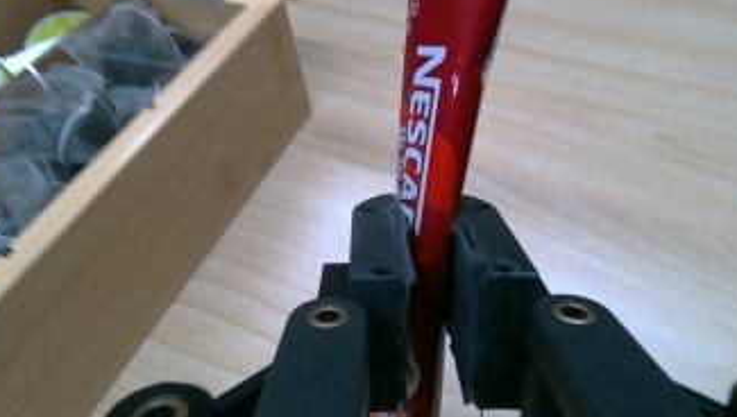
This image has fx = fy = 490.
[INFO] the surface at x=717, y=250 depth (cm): 21.4
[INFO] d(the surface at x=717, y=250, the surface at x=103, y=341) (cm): 26.0
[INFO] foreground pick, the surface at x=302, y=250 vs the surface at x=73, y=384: surface at x=73, y=384
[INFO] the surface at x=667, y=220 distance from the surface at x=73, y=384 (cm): 25.8
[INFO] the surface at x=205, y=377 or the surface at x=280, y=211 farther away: surface at x=280, y=211
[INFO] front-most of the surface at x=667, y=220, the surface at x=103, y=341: surface at x=103, y=341
